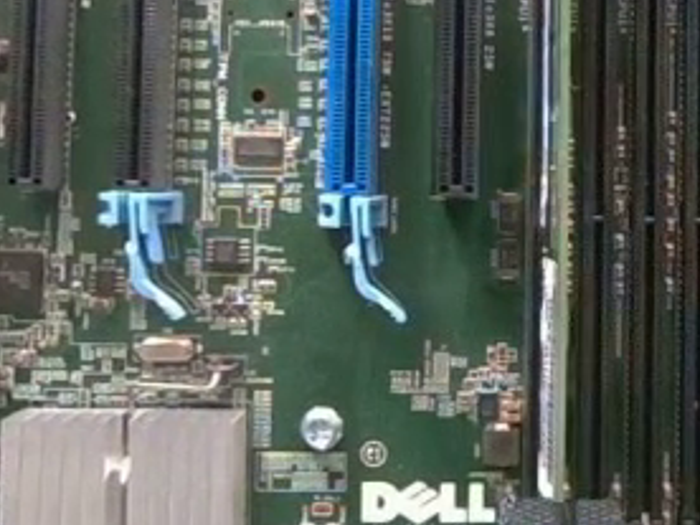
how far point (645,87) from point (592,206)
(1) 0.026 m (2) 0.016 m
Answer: 1
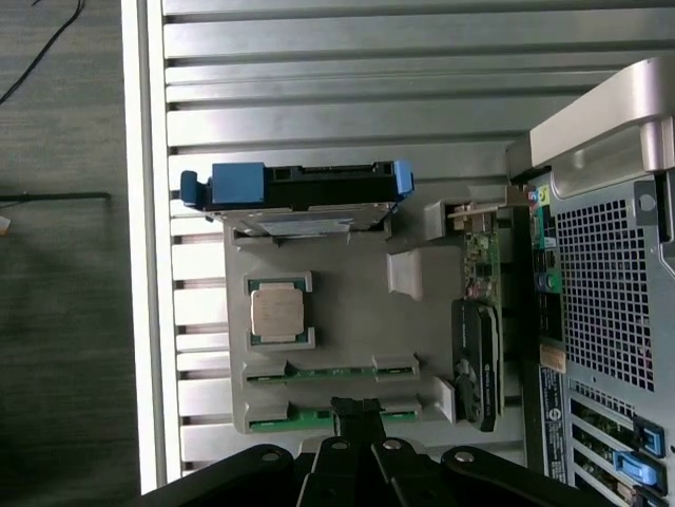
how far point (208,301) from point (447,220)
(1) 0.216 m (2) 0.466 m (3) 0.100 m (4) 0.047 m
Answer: 1
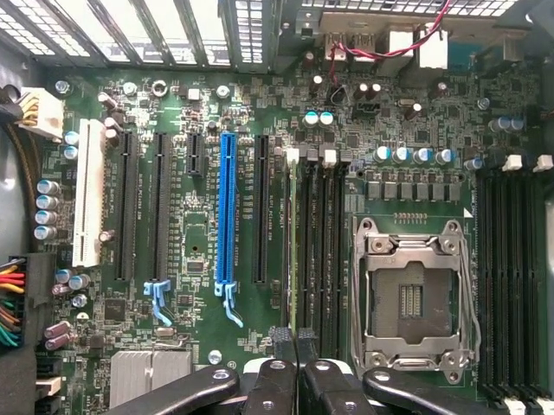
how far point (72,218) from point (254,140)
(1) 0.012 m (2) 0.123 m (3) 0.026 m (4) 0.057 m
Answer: 2
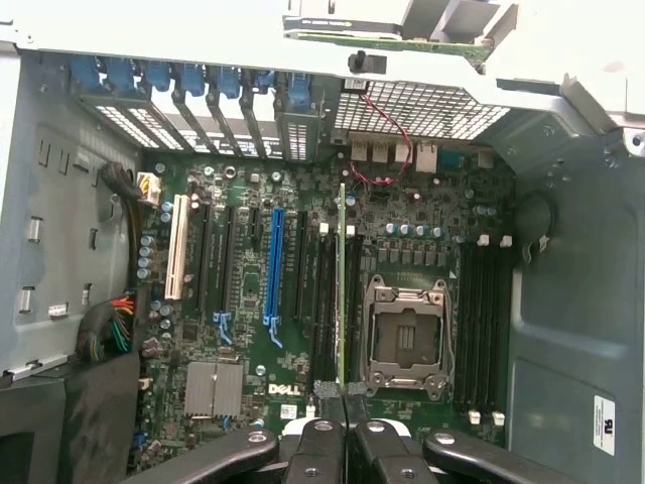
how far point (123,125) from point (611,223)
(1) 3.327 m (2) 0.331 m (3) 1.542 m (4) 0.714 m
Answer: 2
